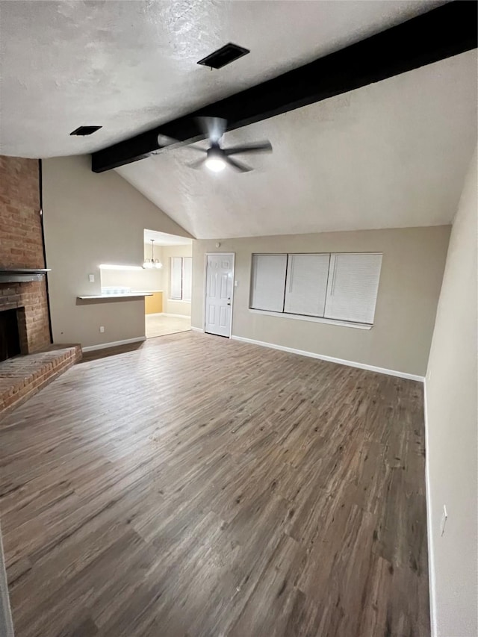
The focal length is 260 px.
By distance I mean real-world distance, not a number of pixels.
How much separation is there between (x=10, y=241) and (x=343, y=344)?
17.8ft

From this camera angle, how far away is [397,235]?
13.6 ft

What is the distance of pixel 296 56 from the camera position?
2.05 m

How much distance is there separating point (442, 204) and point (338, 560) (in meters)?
4.02

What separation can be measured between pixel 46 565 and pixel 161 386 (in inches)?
88.6

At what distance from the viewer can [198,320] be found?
7074 millimetres

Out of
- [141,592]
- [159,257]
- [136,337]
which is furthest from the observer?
[159,257]

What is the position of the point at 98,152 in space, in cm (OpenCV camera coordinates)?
(-229, -271, 429)

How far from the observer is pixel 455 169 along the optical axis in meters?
2.84

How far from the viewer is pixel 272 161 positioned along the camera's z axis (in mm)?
3508

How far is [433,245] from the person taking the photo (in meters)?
3.89

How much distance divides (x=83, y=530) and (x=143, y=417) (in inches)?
49.5

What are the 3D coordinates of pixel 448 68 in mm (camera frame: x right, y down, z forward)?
(1568, -1872, 1963)

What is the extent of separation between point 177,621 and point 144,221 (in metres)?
5.77

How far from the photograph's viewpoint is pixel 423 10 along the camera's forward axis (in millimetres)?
1643

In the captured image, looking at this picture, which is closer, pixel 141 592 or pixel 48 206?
pixel 141 592

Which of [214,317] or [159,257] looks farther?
[159,257]

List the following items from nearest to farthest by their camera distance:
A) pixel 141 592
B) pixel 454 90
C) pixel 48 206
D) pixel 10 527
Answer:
pixel 141 592 → pixel 10 527 → pixel 454 90 → pixel 48 206

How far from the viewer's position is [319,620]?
121 cm

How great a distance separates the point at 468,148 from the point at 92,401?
477cm

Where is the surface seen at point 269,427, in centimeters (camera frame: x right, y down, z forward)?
(32, 114, 273)

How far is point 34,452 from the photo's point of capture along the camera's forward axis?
2.21 meters

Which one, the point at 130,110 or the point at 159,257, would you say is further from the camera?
the point at 159,257
